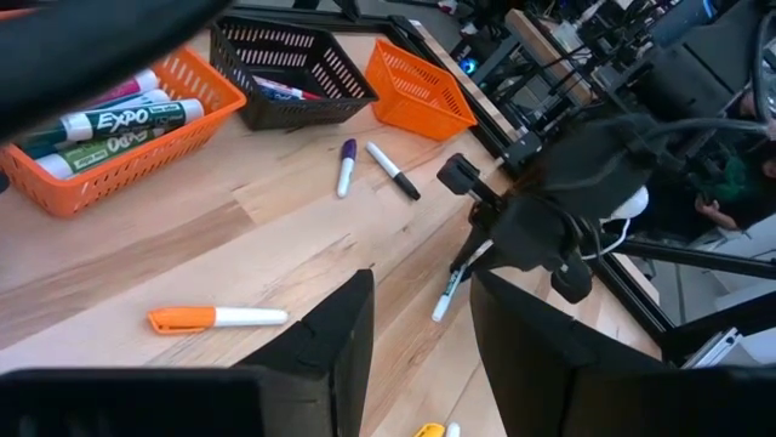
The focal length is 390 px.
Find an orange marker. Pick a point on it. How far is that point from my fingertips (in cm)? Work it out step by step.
Where the fingertips would meet: pixel (427, 291), depth ≈ 11.0 cm
Orange marker: pixel (184, 319), depth ≈ 24.2 cm
Ahead = object depth - fingertip depth = 24.2 - 11.0 = 13.2 cm
Right of the fingertips ≈ -13.8 cm
Down from the fingertips ≈ 4.1 cm
Distance = √(ahead² + right² + down²) = √(13.2² + (-13.8)² + 4.1²) = 19.5 cm
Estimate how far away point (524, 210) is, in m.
0.32
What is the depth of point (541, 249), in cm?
32.9
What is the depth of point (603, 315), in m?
0.60
